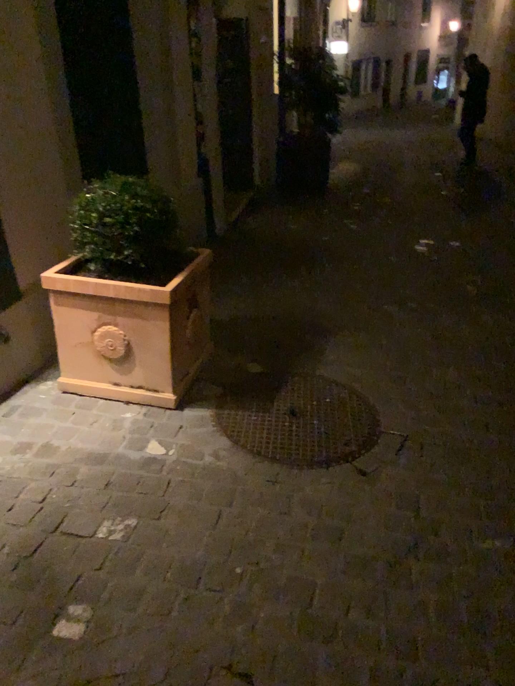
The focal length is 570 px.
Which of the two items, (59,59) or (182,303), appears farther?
(59,59)

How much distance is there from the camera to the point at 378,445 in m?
2.26

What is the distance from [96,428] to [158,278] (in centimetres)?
66

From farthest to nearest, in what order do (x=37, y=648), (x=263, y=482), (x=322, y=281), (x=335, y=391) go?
(x=322, y=281)
(x=335, y=391)
(x=263, y=482)
(x=37, y=648)

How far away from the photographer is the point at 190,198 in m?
4.34

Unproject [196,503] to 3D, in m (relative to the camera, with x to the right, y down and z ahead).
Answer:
(-0.21, 0.57, 1.92)

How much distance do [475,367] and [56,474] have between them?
78.6 inches

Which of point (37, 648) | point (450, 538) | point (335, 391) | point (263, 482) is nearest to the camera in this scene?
point (37, 648)

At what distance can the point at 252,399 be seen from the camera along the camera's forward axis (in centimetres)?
256

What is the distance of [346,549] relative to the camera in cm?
174

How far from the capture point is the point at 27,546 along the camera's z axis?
1.74m

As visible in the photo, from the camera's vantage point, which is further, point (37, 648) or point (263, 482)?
point (263, 482)

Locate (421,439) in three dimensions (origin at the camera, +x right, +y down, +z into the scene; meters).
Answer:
(0.66, 0.42, 2.29)

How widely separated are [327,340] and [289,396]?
61 centimetres

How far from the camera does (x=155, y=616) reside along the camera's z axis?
1529mm

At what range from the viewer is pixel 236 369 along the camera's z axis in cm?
278

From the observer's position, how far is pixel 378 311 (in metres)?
3.47

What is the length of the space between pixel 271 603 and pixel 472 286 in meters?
2.92

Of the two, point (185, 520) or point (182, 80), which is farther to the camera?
point (182, 80)

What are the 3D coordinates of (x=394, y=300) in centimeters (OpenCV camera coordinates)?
(89, -23, 364)

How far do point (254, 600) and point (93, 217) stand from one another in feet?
5.01

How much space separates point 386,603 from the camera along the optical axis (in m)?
1.56

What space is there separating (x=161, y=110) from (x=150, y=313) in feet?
7.47
